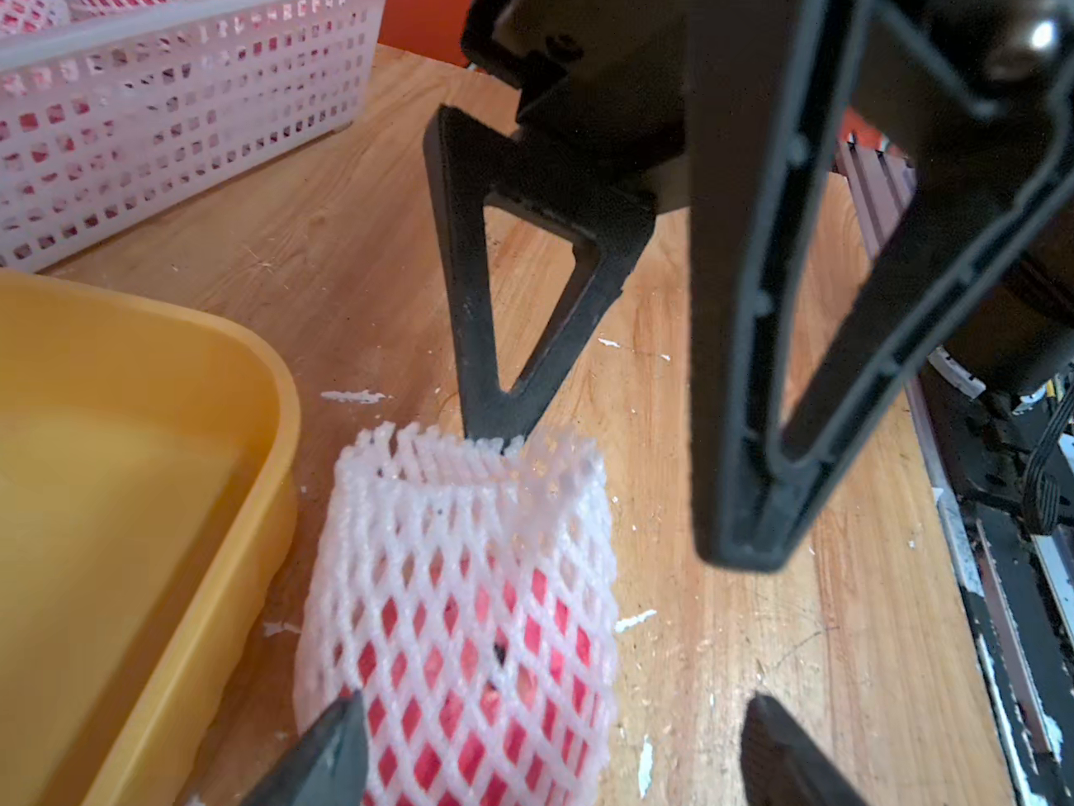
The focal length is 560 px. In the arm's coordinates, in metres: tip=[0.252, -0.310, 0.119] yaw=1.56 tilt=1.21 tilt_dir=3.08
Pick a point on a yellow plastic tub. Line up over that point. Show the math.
Yellow plastic tub: pixel (25, 502)
Going straight down, the gripper lands at: (541, 751)
Error right in the image ≈ -0.181 m
Error up in the image ≈ 0.084 m
Image right, in the arm's axes = (cos(yaw), sin(yaw)) = (cos(1.56), sin(1.56)) = (0.011, 1.000)
Image up, in the arm's axes = (-sin(yaw), cos(yaw)) = (-1.000, 0.011)
Move = error right * image right + error up * image up = -0.181 * (0.011, 1.000) + 0.084 * (-1.000, 0.011) = (-0.086, -0.180) m
Target = tip + move = (0.252, -0.310) + (-0.086, -0.180) = (0.166, -0.490) m
Length of the move = sqrt((-0.086)^2 + (-0.180)^2) = 0.199 m
Lined up before moving (within 0.02 m)? 0.199 >= 0.02, so no
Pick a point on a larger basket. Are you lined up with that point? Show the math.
Larger basket: pixel (2, 151)
Going straight down, the gripper lands at: (541, 751)
Error right in the image ≈ -0.226 m
Error up in the image ≈ 0.200 m
Image right, in the arm's axes = (cos(yaw), sin(yaw)) = (cos(1.56), sin(1.56)) = (0.011, 1.000)
Image up, in the arm's axes = (-sin(yaw), cos(yaw)) = (-1.000, 0.011)
Move = error right * image right + error up * image up = -0.226 * (0.011, 1.000) + 0.200 * (-1.000, 0.011) = (-0.202, -0.224) m
Target = tip + move = (0.252, -0.310) + (-0.202, -0.224) = (0.050, -0.534) m
Length of the move = sqrt((-0.202)^2 + (-0.224)^2) = 0.302 m
Lined up (within 0.02 m)? 0.302 >= 0.02, so no
